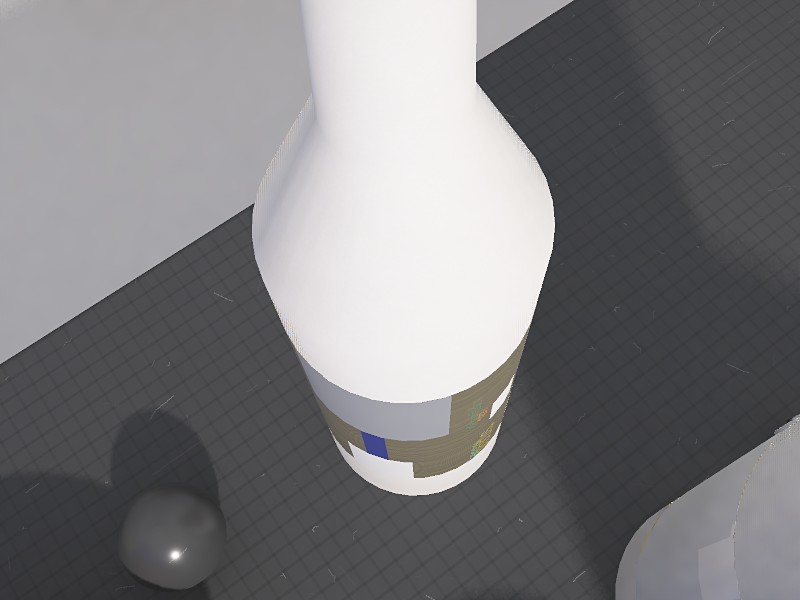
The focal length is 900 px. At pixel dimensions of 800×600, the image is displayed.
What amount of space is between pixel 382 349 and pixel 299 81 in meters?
1.050

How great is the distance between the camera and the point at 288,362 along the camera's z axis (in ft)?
1.337

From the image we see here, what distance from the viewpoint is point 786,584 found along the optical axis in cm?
19.0

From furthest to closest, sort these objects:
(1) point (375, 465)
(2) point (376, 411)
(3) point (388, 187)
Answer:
(1) point (375, 465), (2) point (376, 411), (3) point (388, 187)

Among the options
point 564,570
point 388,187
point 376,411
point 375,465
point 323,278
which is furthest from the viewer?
point 564,570

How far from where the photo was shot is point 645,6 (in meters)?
0.475

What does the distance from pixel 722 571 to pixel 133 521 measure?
0.714 feet

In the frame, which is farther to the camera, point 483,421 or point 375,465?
point 375,465

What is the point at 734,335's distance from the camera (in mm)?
405

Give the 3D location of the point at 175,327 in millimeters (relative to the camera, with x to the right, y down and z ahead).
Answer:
(-104, 13, 416)

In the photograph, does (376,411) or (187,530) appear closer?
(376,411)

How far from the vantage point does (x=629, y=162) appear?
440 mm

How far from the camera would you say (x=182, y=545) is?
340 millimetres

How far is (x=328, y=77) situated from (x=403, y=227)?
0.130ft

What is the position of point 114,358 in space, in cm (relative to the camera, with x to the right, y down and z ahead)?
(-13.1, 2.7, 41.1)

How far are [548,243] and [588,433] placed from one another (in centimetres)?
19.3

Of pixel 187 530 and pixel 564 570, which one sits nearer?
pixel 187 530

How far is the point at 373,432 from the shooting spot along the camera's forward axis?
284mm

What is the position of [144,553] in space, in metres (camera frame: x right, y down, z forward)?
(-0.097, 0.096, 0.339)

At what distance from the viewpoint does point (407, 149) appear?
165mm

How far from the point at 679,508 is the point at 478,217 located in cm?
16.5

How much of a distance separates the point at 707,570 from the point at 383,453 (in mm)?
113

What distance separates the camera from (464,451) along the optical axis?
1.066 ft
